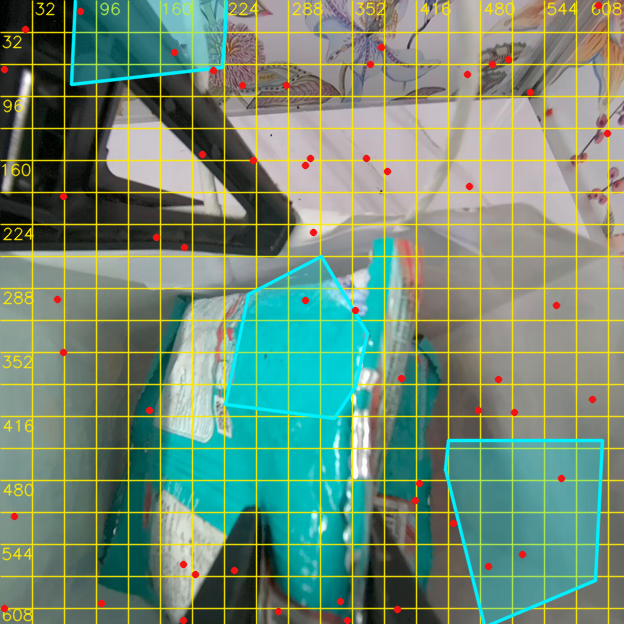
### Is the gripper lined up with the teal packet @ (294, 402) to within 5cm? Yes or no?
Yes

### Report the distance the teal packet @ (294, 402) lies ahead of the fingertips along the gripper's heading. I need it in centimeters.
Roughly 1.2cm ahead of the tips.

